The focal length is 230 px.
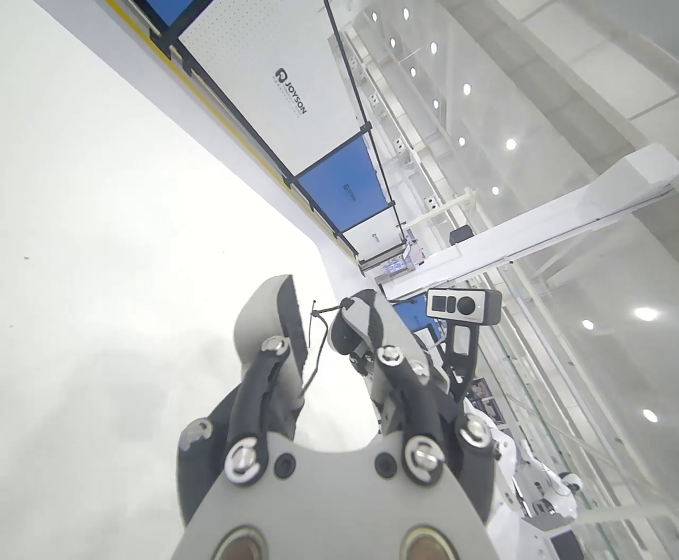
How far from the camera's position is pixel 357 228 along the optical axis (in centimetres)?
269.0

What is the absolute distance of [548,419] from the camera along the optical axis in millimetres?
4017

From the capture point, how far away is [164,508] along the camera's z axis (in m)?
0.177

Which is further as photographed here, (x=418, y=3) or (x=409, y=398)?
(x=418, y=3)

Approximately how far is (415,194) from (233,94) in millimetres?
3593

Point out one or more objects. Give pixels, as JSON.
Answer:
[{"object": "zip tie", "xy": [322, 344]}]

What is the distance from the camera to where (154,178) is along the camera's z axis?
0.282 metres

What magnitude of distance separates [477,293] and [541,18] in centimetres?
432.9

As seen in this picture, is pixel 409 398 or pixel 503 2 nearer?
pixel 409 398

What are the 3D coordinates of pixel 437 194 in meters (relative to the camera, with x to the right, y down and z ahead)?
(1.929, -1.604, 4.295)

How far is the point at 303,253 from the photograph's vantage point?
2.116 ft

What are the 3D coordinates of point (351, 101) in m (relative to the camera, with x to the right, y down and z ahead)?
(0.131, -1.206, 1.563)

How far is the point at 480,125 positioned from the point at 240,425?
4.843 meters

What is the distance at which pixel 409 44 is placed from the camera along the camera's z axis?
412.7cm

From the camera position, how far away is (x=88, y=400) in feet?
0.537

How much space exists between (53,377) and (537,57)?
4455 millimetres

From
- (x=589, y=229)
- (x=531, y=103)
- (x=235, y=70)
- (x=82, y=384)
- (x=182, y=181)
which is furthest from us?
(x=531, y=103)

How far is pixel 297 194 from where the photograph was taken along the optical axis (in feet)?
6.939
